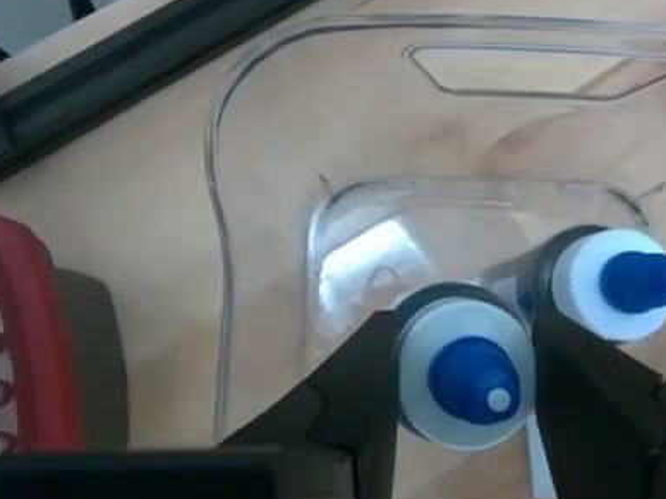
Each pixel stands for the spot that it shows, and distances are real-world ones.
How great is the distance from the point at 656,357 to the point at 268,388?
0.16 m

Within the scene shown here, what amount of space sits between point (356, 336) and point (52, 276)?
116 mm

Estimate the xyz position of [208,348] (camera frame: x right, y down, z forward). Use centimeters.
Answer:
(-4.9, 4.0, 23.5)

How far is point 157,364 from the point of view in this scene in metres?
0.24

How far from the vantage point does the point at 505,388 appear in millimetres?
83

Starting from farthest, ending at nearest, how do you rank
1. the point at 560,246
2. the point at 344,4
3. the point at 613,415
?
the point at 344,4 → the point at 560,246 → the point at 613,415

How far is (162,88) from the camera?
0.25 m

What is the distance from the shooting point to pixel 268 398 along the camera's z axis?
0.23 metres

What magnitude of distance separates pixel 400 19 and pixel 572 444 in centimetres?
21.3

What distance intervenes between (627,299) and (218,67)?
0.20 m

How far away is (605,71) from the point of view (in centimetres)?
23.2

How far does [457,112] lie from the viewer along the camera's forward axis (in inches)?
9.32

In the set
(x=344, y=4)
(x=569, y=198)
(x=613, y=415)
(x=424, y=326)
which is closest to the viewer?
(x=613, y=415)

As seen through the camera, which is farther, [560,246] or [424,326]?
[560,246]

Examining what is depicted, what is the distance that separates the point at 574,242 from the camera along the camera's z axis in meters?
0.13

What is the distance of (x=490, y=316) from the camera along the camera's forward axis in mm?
97

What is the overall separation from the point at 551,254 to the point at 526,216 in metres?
0.09

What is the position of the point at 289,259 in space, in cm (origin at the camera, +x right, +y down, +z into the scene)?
(-1.7, 0.4, 23.6)

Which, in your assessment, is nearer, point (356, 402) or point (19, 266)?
point (356, 402)

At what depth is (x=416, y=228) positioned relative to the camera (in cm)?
23.2

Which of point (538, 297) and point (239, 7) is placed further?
point (239, 7)

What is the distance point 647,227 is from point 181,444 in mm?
213

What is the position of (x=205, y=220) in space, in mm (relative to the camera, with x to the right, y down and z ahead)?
(-52, -12, 242)
